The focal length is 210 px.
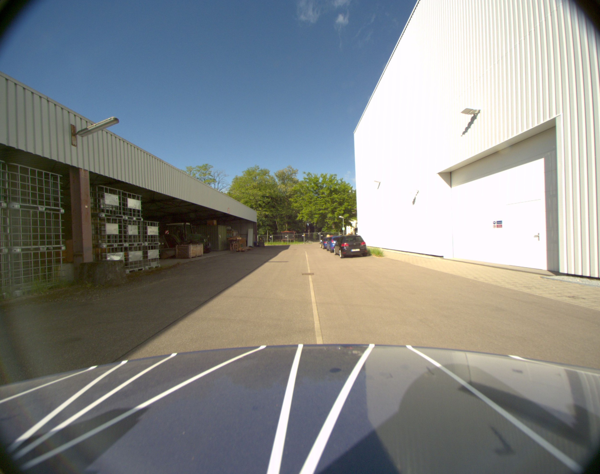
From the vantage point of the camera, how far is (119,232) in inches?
339

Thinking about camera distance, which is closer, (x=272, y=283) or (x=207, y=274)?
(x=272, y=283)

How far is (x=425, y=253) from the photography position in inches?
478

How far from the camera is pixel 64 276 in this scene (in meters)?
6.94

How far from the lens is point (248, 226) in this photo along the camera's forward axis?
3365 centimetres

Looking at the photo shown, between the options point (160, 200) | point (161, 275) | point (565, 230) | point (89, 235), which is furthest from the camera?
point (160, 200)

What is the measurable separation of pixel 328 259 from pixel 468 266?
7762 millimetres

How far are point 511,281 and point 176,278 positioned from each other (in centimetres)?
1165

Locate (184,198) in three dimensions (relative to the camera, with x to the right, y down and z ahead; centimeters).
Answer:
(-725, -255, 1309)

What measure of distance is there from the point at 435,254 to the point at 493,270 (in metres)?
3.32

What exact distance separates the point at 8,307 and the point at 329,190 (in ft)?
136

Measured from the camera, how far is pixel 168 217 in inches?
1120

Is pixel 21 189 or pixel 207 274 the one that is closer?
pixel 21 189

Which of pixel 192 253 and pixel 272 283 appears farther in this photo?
pixel 192 253

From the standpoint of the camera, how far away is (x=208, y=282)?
7.90 metres

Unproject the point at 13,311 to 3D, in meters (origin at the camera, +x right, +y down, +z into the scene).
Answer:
(-6.74, 1.69, 4.93)

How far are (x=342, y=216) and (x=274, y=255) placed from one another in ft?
88.6

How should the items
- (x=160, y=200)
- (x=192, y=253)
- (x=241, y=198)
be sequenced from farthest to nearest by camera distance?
(x=241, y=198), (x=160, y=200), (x=192, y=253)

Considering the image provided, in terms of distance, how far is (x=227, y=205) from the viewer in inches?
802

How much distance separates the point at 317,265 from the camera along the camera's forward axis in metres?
12.3

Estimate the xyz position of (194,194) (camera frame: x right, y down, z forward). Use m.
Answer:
(-7.25, -3.03, 14.35)

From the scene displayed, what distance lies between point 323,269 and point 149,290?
23.9 feet

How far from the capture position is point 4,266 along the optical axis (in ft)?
20.4
